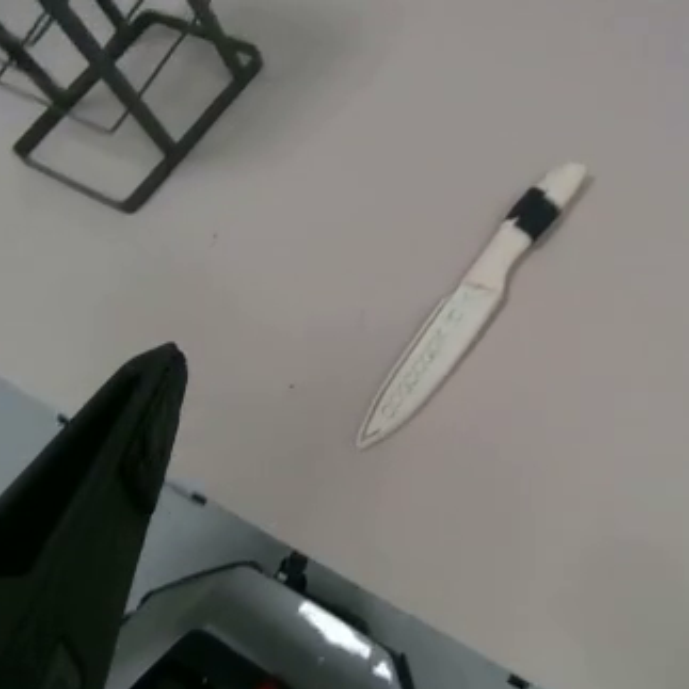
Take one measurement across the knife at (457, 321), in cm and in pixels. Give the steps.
True span ≈ 19.5 cm
Endpoints: (361, 447), (578, 164)
Span in pixels = √((578 − 361)² + (447 − 164)²) = 357 px
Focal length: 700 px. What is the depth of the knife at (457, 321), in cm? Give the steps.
Distance = focal length × true span / span in pixels = 700 × 19.5 / 357 = 38.2 cm
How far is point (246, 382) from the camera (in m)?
0.37
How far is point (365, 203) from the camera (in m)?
0.40
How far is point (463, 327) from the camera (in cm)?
35.9
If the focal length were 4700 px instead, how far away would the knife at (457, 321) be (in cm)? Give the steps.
Distance = focal length × true span / span in pixels = 4700 × 19.5 / 357 = 256.7 cm
